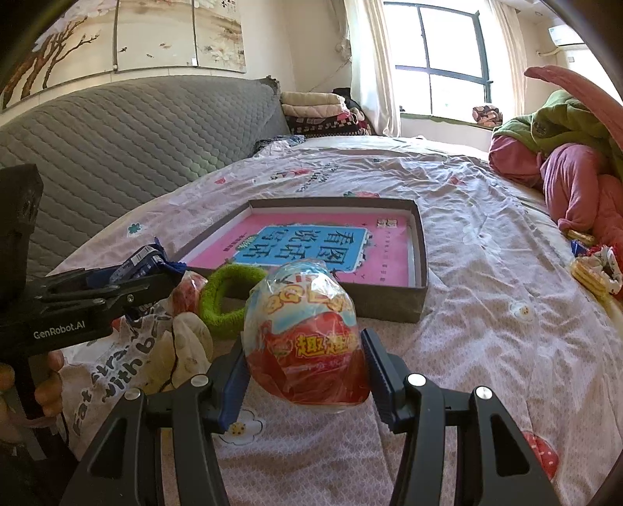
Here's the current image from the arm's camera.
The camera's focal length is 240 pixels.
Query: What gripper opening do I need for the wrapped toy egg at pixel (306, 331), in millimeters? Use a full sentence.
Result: Width-wise, the wrapped toy egg at pixel (306, 331) comes in at 48 mm.
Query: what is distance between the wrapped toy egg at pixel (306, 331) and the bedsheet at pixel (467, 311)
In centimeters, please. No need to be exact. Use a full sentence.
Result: The direct distance between the wrapped toy egg at pixel (306, 331) and the bedsheet at pixel (467, 311) works out to 18 cm.
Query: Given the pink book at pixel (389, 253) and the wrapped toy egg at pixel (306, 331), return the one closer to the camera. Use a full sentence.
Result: Looking at the pink book at pixel (389, 253) and the wrapped toy egg at pixel (306, 331), what sits nearer the lens is the wrapped toy egg.
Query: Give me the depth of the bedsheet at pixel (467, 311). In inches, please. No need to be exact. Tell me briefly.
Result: The depth of the bedsheet at pixel (467, 311) is 7 in.
